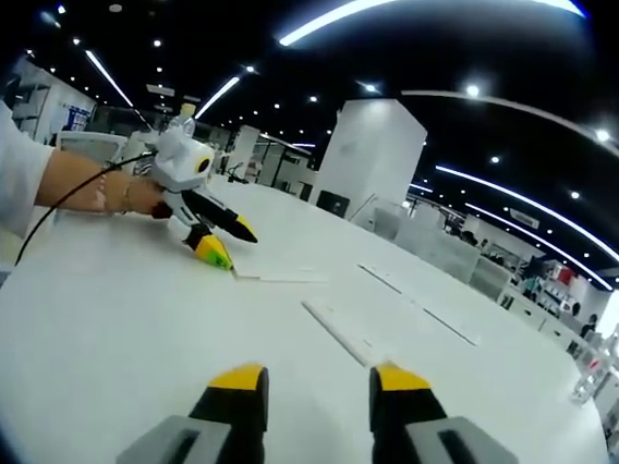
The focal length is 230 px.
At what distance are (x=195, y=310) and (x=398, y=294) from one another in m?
0.345

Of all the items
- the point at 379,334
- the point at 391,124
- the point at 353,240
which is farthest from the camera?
the point at 391,124

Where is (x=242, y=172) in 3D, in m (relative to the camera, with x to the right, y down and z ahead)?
(-1.672, -1.517, 5.489)

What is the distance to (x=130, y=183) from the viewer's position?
0.265 metres

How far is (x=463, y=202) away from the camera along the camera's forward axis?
4707mm

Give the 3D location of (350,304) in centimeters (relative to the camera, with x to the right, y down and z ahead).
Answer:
(5.3, 9.4, 28.5)

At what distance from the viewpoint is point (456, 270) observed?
0.950 meters

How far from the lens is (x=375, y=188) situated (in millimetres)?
2930

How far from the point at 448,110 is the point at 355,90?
145.6cm

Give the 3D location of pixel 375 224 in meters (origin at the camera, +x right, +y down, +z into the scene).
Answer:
(0.759, -0.090, 2.587)

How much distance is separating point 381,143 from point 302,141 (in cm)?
283.4

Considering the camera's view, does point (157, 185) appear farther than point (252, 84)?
No

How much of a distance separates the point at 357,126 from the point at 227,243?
10.395 feet

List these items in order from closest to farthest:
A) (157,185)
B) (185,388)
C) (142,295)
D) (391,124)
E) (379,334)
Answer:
1. (185,388)
2. (142,295)
3. (379,334)
4. (157,185)
5. (391,124)

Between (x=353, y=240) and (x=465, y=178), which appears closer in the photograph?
(x=353, y=240)

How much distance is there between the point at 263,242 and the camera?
0.416m

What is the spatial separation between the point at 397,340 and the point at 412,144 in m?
3.475

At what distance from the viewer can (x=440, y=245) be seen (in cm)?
104.4

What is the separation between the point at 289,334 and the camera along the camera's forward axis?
0.607ft

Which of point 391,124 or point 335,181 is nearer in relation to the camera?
point 391,124

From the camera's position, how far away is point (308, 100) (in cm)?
395.4

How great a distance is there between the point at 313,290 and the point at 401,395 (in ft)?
0.740

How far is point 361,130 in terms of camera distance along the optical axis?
2.956m
